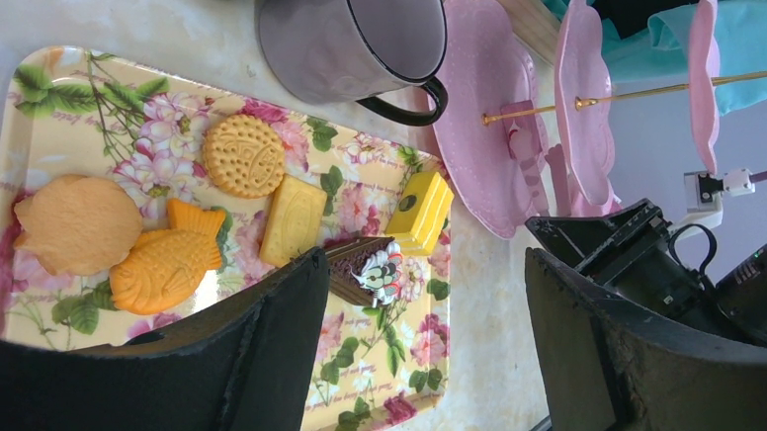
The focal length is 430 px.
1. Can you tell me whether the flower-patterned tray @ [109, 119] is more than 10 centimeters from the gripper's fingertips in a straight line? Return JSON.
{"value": true}
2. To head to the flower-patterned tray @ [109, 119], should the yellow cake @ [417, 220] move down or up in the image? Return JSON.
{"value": "up"}
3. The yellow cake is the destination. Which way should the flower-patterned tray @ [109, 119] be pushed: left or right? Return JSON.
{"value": "right"}
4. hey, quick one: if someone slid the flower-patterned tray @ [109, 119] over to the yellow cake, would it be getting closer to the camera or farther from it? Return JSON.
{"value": "farther"}
